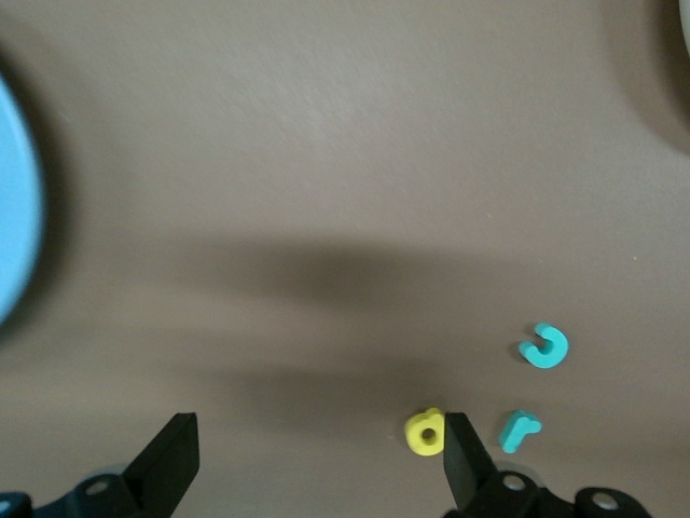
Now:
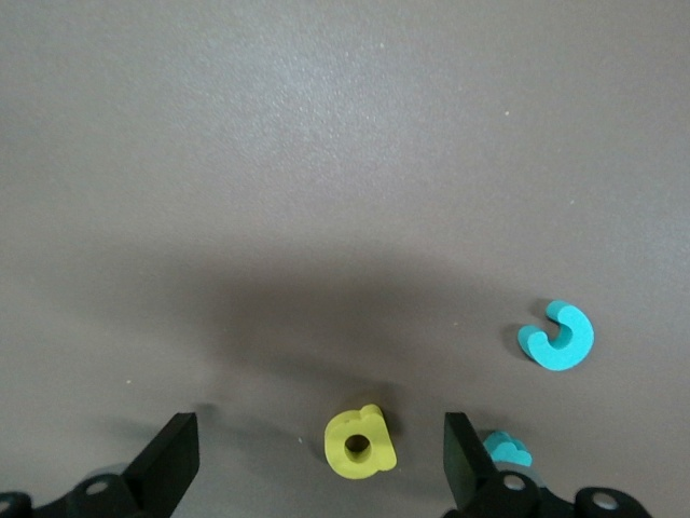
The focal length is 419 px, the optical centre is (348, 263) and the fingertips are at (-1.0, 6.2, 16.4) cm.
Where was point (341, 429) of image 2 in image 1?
[416, 426]
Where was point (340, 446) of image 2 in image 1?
[417, 436]
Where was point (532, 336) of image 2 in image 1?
[527, 349]
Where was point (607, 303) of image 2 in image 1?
[575, 319]
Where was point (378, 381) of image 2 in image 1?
[435, 392]
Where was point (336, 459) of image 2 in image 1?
[416, 445]
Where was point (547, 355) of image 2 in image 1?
[538, 359]
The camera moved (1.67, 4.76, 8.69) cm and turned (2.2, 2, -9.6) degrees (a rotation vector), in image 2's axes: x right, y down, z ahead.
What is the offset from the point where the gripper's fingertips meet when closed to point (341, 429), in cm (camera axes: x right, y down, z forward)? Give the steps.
Match in image 1: (416, 426)
Lens distortion: small
With the camera's turn undone = (416, 426) rotated by (-2.2, -2, 9.6) degrees = (372, 452)
Disparity in x = 372 − 341 = 31 px
Pixels from centre = 372 − 348 = 24 px
Depth = (focal length × move right − pixels from centre × move ahead) / disparity = (419 × 1.67 − 24 × 8.69) / 31 = (699.73 − 208.56) / 31 = 491.17 / 31 = 15.8 cm
Right of the camera = (x − centre x) × depth / focal length = (341 − 348) × 15.8 / 419 = -0.3 cm
Down from the camera = (y − centre y) × depth / focal length = (429 − 263) × 15.8 / 419 = 6.3 cm
From the fingertips = (right, down, depth) − fingertips = (-0.3, 6.3, 15.8) − (-1.0, 6.2, 16.4) = (0.7, 0.1, -0.6) cm
Between the fingers? yes
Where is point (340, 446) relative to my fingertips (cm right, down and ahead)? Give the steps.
Match in image 1: (417, 436)
Lens distortion: small
With the camera's turn undone = (417, 436) rotated by (-2.2, -2, 9.6) degrees = (372, 462)
Disparity in x = 372 − 340 = 32 px
Pixels from centre = 372 − 348 = 24 px
Depth = (focal length × move right − pixels from centre × move ahead) / disparity = (419 × 1.67 − 24 × 8.69) / 32 = (699.73 − 208.56) / 32 = 491.17 / 32 = 15.3 cm
Right of the camera = (x − centre x) × depth / focal length = (340 − 348) × 15.3 / 419 = -0.3 cm
Down from the camera = (y − centre y) × depth / focal length = (446 − 263) × 15.3 / 419 = 6.7 cm
From the fingertips = (right, down, depth) − fingertips = (-0.3, 6.7, 15.3) − (-1.0, 6.2, 16.4) = (0.7, 0.5, -1.1) cm
Between the fingers? yes
